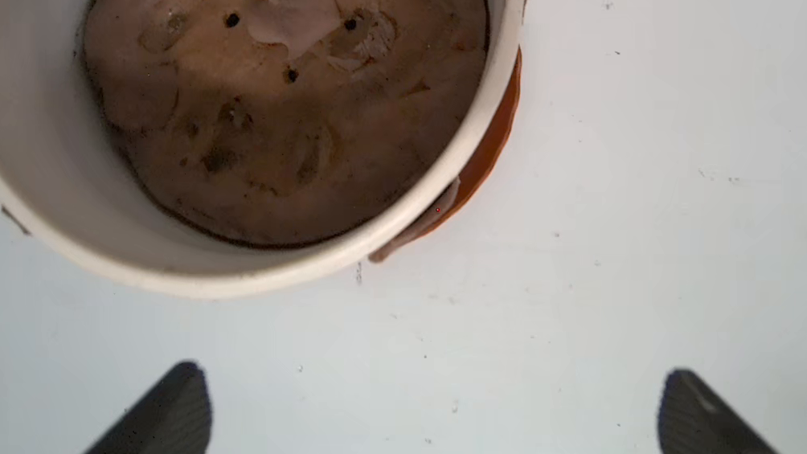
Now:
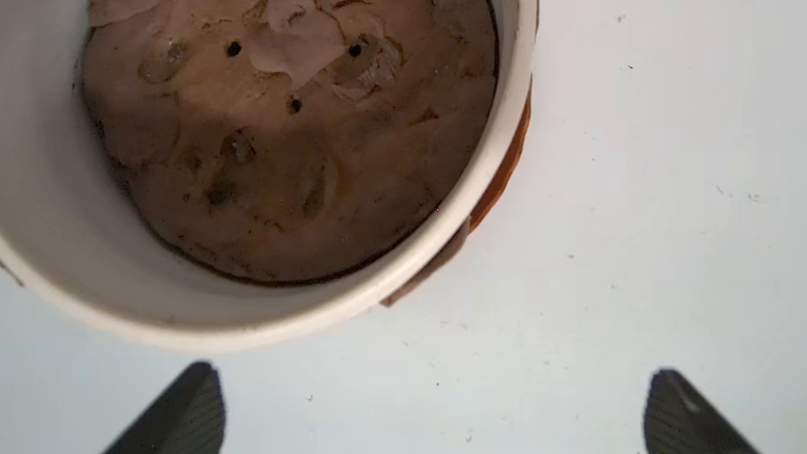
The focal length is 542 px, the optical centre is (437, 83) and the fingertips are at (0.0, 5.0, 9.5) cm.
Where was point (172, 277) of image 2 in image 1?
[170, 236]
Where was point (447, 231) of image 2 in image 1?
[434, 189]
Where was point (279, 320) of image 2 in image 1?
[274, 269]
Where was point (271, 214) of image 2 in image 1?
[266, 179]
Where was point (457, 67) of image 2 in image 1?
[449, 42]
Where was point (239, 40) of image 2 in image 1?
[238, 12]
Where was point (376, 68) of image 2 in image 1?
[371, 41]
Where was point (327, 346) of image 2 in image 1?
[318, 317]
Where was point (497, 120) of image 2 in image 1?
[485, 86]
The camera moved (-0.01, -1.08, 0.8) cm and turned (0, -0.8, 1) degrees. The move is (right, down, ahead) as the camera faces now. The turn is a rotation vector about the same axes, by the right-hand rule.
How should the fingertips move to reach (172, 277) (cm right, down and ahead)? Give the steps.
Same point in image 1: (170, 236)
Lens distortion: small
Without the rotation = (170, 236) rotated by (0, 0.8, -1) degrees = (182, 240)
Disparity in y = 240 - 277 = -37 px
Pixels from centre = 240 - 83 = 157 px
Depth = (focal length × move down - pixels from centre × move ahead) / disparity = (542 × (-1.08) - 157 × 0.8) / (-37) = (-585.36 - 125.6) / (-37) = -710.96 / (-37) = 19.2 cm
Right of the camera ≈ -9.4 cm
Down from the camera ≈ 6.5 cm
From the fingertips = (right, down, depth) - fingertips = (-9.4, 6.5, 19.2) - (0.0, 5.0, 9.5) = (-9.4, 1.5, 9.7) cm
Between the fingers? no
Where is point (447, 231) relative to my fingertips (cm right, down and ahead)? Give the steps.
Same point in image 1: (434, 189)
Lens distortion: small
Without the rotation = (434, 189) rotated by (0, 0.8, -1) degrees = (443, 189)
Disparity in y = 189 - 231 = -42 px
Pixels from centre = 189 - 83 = 106 px
Depth = (focal length × move down - pixels from centre × move ahead) / disparity = (542 × (-1.08) - 106 × 0.8) / (-42) = (-585.36 - 84.8) / (-42) = -670.16 / (-42) = 16.0 cm
Right of the camera ≈ 0.3 cm
Down from the camera ≈ 4.1 cm
From the fingertips = (right, down, depth) - fingertips = (0.3, 4.1, 16.0) - (0.0, 5.0, 9.5) = (0.3, -0.9, 6.5) cm
Between the fingers? no
